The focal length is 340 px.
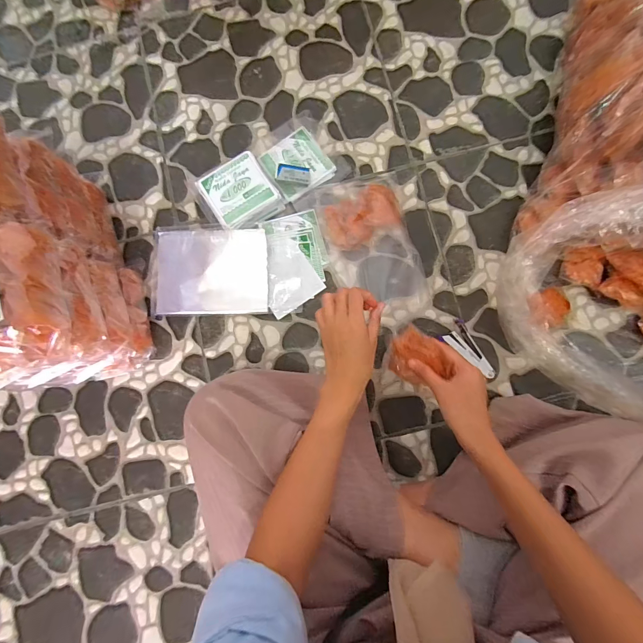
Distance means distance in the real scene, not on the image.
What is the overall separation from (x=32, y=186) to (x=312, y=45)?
1.561 ft

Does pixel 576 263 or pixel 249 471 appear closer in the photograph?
pixel 249 471

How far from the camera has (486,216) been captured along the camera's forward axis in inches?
20.56

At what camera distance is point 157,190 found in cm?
56.2

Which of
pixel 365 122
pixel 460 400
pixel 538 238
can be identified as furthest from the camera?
pixel 365 122

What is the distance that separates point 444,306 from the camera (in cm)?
51.8

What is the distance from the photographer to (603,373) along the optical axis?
0.436m

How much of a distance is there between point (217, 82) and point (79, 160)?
26.6 cm

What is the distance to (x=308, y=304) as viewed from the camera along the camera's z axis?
1.728 ft

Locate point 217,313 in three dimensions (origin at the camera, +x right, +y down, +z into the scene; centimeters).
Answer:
(-16.3, -1.4, 53.5)

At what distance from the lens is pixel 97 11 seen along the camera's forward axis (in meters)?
0.583

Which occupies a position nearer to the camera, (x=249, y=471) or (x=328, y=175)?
(x=249, y=471)

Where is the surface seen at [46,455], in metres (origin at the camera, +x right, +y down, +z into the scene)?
(-0.419, 0.204, 0.528)

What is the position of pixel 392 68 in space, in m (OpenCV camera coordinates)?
(0.117, -0.418, 0.548)

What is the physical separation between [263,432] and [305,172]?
387mm

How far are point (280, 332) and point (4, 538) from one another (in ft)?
1.635

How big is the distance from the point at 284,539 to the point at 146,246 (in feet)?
1.553

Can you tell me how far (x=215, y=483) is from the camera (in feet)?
1.265

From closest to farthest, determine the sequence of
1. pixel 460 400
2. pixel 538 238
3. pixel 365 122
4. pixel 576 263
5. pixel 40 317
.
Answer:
pixel 40 317, pixel 460 400, pixel 538 238, pixel 576 263, pixel 365 122

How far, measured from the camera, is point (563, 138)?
0.448 meters

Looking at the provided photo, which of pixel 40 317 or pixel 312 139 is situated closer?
pixel 40 317

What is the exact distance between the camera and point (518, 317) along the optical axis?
454mm

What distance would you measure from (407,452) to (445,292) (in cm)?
24.3
